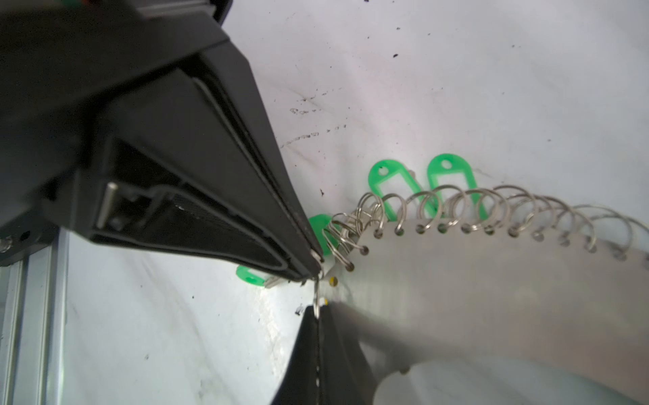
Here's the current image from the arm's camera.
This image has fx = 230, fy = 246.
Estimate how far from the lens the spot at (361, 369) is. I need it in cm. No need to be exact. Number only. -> 10
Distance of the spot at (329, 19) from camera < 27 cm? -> yes
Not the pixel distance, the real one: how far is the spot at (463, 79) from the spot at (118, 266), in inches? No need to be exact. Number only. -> 10
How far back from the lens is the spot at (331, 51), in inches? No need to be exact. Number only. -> 7
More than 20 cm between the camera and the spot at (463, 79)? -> no
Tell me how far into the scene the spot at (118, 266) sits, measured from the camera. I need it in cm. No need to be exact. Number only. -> 16
